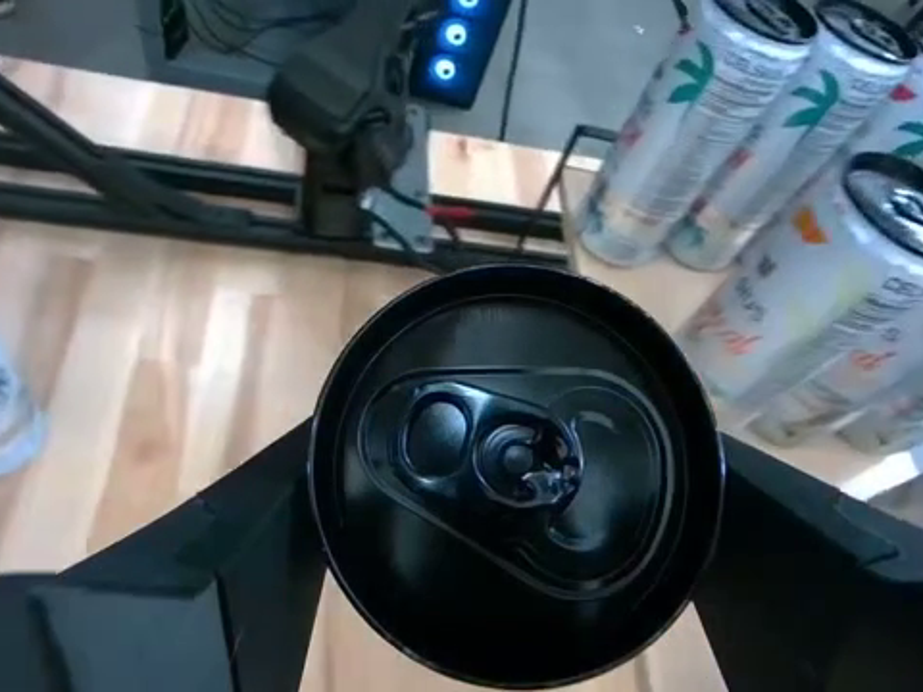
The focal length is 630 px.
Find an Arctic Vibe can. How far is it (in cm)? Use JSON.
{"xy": [875, 241], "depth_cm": 20.9}
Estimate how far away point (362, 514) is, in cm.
8.8
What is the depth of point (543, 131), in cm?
209.9
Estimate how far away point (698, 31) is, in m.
0.28
